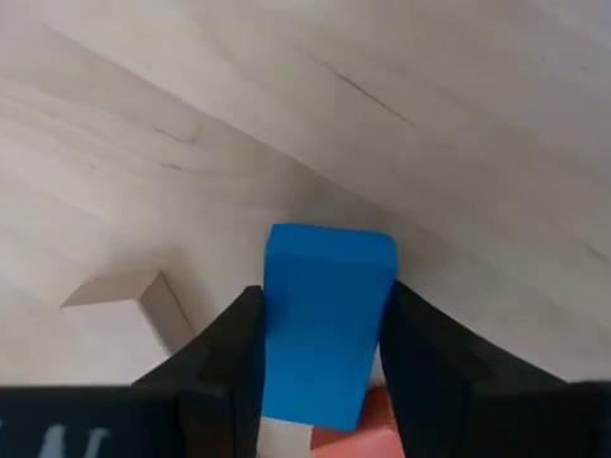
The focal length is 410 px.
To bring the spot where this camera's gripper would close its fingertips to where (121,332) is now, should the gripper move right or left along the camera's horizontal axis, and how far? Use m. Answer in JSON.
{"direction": "left", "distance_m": 0.054}

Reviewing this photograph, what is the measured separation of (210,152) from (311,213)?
0.025 meters

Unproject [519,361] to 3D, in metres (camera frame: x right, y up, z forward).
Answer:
(0.034, -0.021, 0.067)

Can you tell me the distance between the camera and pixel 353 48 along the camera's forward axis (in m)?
0.073

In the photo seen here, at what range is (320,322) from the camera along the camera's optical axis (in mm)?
95

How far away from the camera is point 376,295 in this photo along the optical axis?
90mm

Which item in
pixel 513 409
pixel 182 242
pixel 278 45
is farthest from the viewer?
pixel 182 242

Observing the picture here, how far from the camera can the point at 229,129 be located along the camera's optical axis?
3.27 inches

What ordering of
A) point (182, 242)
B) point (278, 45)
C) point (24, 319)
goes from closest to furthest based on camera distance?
point (278, 45)
point (182, 242)
point (24, 319)

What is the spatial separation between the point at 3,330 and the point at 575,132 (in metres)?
0.162

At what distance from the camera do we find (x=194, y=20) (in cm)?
7.4

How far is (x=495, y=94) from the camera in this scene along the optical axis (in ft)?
0.239

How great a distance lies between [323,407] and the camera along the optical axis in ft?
0.354

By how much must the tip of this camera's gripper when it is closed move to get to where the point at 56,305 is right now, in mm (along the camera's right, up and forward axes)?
(-76, -4, 7)

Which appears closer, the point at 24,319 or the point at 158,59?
the point at 158,59

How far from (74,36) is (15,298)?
0.273ft

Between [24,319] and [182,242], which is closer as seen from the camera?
[182,242]

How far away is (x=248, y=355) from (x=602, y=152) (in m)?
0.071

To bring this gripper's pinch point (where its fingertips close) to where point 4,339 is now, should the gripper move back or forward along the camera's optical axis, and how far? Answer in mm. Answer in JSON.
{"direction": "forward", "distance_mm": 19}

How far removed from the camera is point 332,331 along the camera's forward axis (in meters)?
0.096

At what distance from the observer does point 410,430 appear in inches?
3.22

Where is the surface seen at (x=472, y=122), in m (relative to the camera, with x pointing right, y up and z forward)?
(0.030, 0.019, 0.076)

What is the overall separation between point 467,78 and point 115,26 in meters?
0.066

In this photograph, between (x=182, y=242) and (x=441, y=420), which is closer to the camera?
(x=441, y=420)

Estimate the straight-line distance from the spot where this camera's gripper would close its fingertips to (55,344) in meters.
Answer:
0.085

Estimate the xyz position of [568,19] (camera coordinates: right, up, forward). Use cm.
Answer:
(4.0, 3.2, 6.7)
